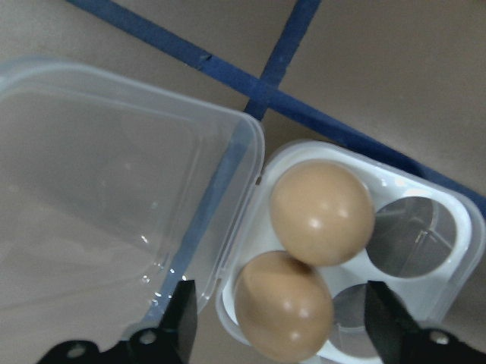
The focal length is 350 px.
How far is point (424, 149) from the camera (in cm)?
17.9
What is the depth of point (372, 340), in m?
0.135
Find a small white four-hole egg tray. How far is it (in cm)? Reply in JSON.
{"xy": [427, 295], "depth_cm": 16.4}
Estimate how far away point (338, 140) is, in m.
0.179
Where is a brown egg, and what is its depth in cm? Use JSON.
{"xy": [284, 310], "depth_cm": 14.0}
